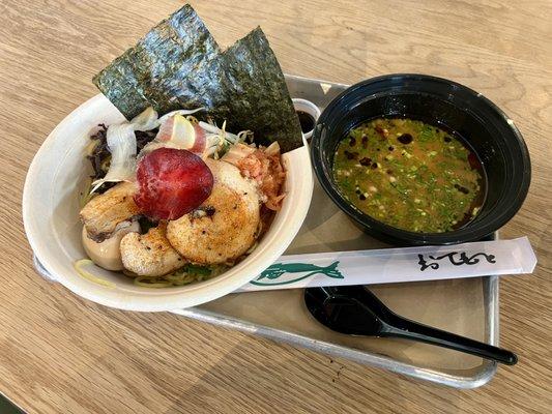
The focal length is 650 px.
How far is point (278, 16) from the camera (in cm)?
62.2
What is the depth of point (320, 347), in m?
0.417
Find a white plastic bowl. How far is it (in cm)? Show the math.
Location: (66, 227)
Edge pixels: (23, 198), (286, 247)
Apparent size = sqrt((286 - 23)^2 + (247 - 198)^2) = 268 px
Physical size ≈ 17.2 cm
Distance from the camera = focal length * physical size / apparent size = 650 * 17.2 / 268 = 41.7 cm
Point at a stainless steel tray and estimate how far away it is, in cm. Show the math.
Location: (404, 299)
Edge pixels: (34, 259), (494, 364)
Apparent size = sqrt((494 - 34)^2 + (364 - 259)^2) = 472 px
Physical size ≈ 31.5 cm
Distance from the camera = focal length * physical size / apparent size = 650 * 31.5 / 472 = 43.4 cm
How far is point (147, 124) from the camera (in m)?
0.453
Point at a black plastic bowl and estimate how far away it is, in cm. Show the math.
Location: (441, 114)
Edge pixels: (323, 112), (528, 180)
Apparent size = sqrt((528 - 323)^2 + (180 - 112)^2) = 216 px
Physical size ≈ 15.6 cm
Distance from the camera = focal length * physical size / apparent size = 650 * 15.6 / 216 = 46.9 cm
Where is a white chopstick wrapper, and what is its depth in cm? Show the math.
Location: (398, 266)
Edge pixels: (236, 291), (534, 256)
Apparent size = sqrt((534 - 236)^2 + (291 - 256)^2) = 300 px
Physical size ≈ 19.8 cm
Distance from the camera = focal length * physical size / apparent size = 650 * 19.8 / 300 = 42.9 cm
